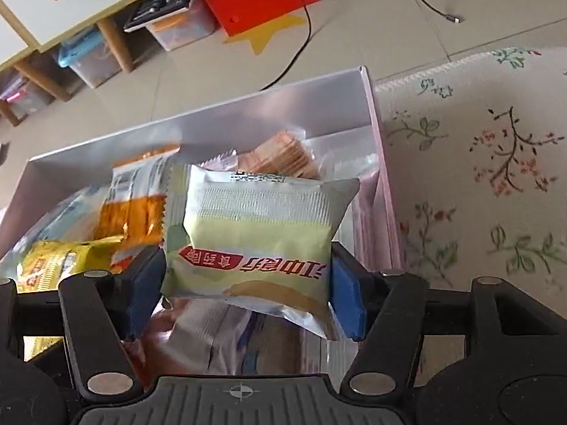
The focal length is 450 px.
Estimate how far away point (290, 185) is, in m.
0.139
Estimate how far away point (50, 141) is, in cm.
109.1
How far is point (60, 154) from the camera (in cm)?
29.9
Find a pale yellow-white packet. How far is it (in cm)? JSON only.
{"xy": [250, 241], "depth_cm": 13.2}
